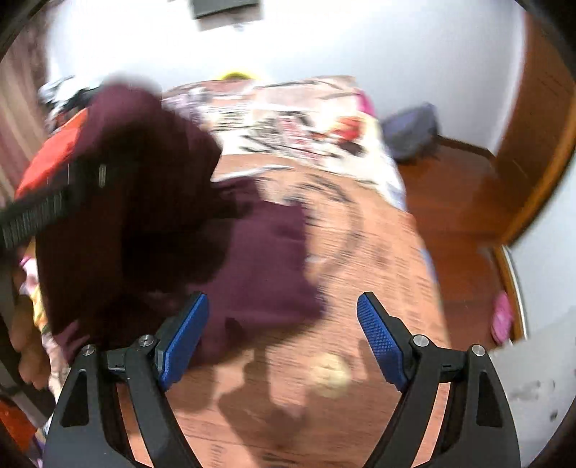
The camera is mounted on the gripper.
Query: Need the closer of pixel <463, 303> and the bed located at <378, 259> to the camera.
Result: the bed located at <378, 259>
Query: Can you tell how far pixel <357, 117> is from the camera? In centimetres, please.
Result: 54.1cm
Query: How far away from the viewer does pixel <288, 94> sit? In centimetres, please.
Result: 56.6cm
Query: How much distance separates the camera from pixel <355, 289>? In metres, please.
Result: 0.215m
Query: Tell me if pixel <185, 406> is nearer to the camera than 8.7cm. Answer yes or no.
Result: no
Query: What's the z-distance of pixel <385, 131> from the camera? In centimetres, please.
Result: 112.7cm
